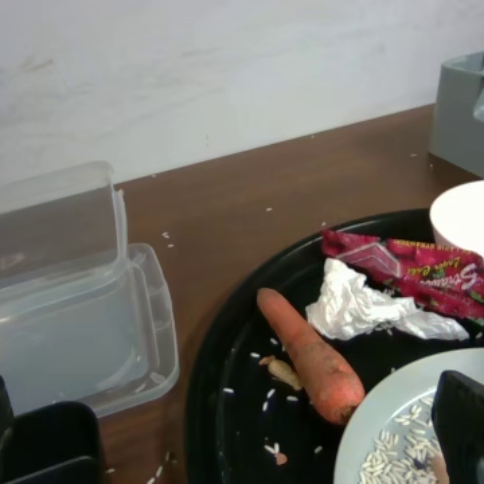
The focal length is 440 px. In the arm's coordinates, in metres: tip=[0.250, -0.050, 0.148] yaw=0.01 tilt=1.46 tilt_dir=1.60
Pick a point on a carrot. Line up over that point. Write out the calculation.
Carrot: at (312, 356)
Where the gripper would land: below the picture
Gap right in the picture: about 0.033 m
Gap up in the picture: about 0.123 m
Picture right, in the arm's axes = (cos(yaw), sin(yaw)) = (cos(0.01), sin(0.01)) = (1.000, 0.010)
Picture up, in the arm's axes = (-sin(yaw), cos(yaw)) = (-0.010, 1.000)
Move = gap right * picture right + gap up * picture up = 0.033 * (1.000, 0.010) + 0.123 * (-0.010, 1.000) = (0.032, 0.123) m
Target = tip + move = (0.250, -0.050) + (0.032, 0.123) = (0.282, 0.073) m
Distance to move = sqrt(0.032^2 + 0.123^2) = 0.127 m
Lined up already (within 0.02 m)? 0.127 >= 0.02, so no
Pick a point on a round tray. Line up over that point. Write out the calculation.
Round tray: at (238, 402)
Where the gripper would land: below the picture
Gap right in the picture: about -0.016 m
Gap up in the picture: about 0.115 m
Picture right, in the arm's axes = (cos(yaw), sin(yaw)) = (cos(0.01), sin(0.01)) = (1.000, 0.010)
Picture up, in the arm's axes = (-sin(yaw), cos(yaw)) = (-0.010, 1.000)
Move = gap right * picture right + gap up * picture up = -0.016 * (1.000, 0.010) + 0.115 * (-0.010, 1.000) = (-0.017, 0.115) m
Target = tip + move = (0.250, -0.050) + (-0.017, 0.115) = (0.233, 0.065) m
Distance to move = sqrt((-0.017)^2 + 0.115^2) = 0.116 m
Lined up already (within 0.02 m)? 0.116 >= 0.02, so no
